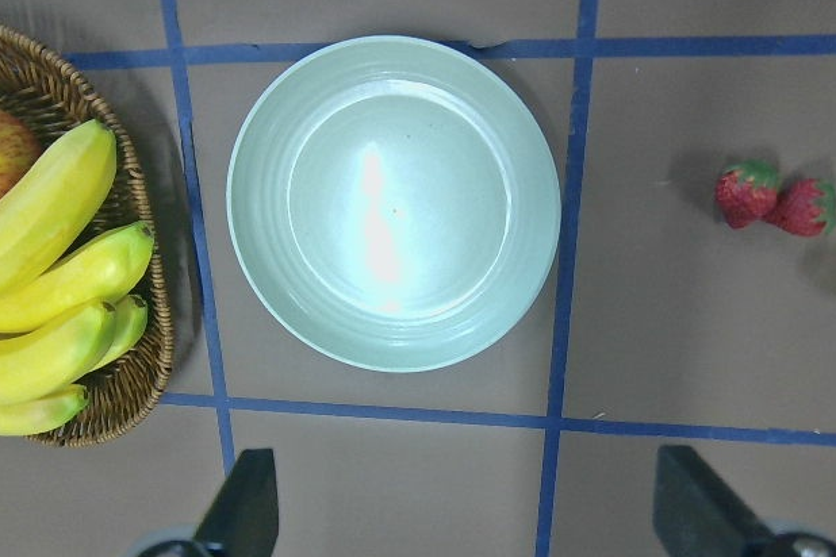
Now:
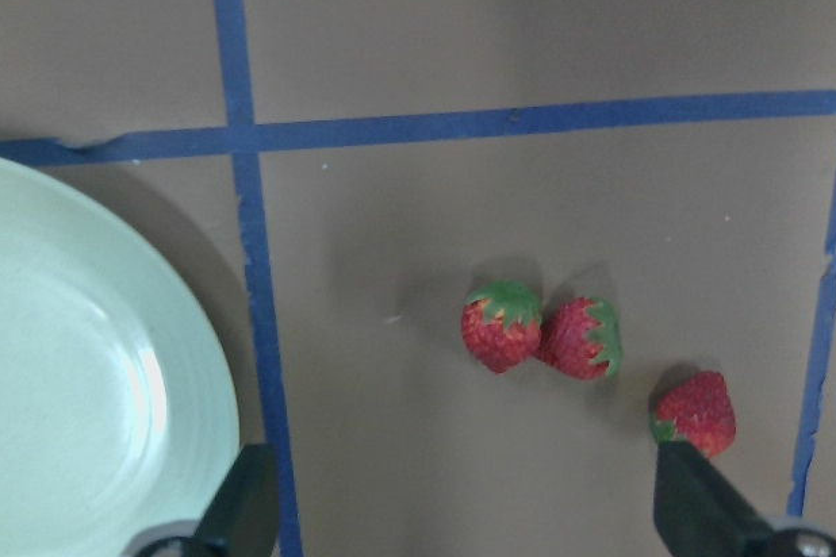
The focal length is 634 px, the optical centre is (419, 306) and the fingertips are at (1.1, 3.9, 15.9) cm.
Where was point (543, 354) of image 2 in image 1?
[774, 216]
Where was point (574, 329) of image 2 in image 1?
[803, 196]
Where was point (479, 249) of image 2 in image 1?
[736, 138]
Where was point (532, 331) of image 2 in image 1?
[772, 194]
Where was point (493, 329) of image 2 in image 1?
[743, 189]
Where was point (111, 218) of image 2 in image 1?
[507, 90]
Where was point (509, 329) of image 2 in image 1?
[756, 190]
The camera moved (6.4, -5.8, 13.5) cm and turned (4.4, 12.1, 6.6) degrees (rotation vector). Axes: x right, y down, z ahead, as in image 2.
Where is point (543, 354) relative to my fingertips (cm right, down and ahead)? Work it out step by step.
In image 1: (774, 216)
Lens distortion: small
With the camera's turn undone = (774, 216) rotated by (-4.4, -12.1, -6.6) degrees = (604, 242)
Parallax in y = 242 − 354 = -112 px
Pixels from centre = 242 − 306 = -64 px
Depth = (focal length × move down − pixels from centre × move ahead) ÷ parallax = (634 × (-5.8) − (-64) × 13.5) ÷ (-112) = (-3677.2 − (-864)) ÷ (-112) = -2813.2 ÷ (-112) = 25.1 cm
Right of the camera = (x − centre x) × depth ÷ focal length = (543 − 419) × 25.1 ÷ 634 = 4.9 cm
Down from the camera = (y − centre y) × depth ÷ focal length = (354 − 306) × 25.1 ÷ 634 = 1.9 cm
Offset = (right, down, depth) − fingertips = (4.9, 1.9, 25.1) − (1.1, 3.9, 15.9) = (3.8, -2.0, 9.2) cm
Would closing now pinch that exact spot? no
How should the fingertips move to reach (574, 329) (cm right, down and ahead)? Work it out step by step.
In image 1: (803, 196)
Lens distortion: small
With the camera's turn undone = (803, 196) rotated by (-4.4, -12.1, -6.6) degrees = (625, 222)
Parallax in y = 222 − 329 = -107 px
Pixels from centre = 222 − 306 = -84 px
Depth = (focal length × move down − pixels from centre × move ahead) ÷ parallax = (634 × (-5.8) − (-84) × 13.5) ÷ (-107) = (-3677.2 − (-1134)) ÷ (-107) = -2543.2 ÷ (-107) = 23.8 cm
Right of the camera = (x − centre x) × depth ÷ focal length = (574 − 419) × 23.8 ÷ 634 = 5.8 cm
Down from the camera = (y − centre y) × depth ÷ focal length = (329 − 306) × 23.8 ÷ 634 = 0.9 cm
Offset = (right, down, depth) − fingertips = (5.8, 0.9, 23.8) − (1.1, 3.9, 15.9) = (4.7, -3.0, 7.9) cm
Would closing now pinch that exact spot? no
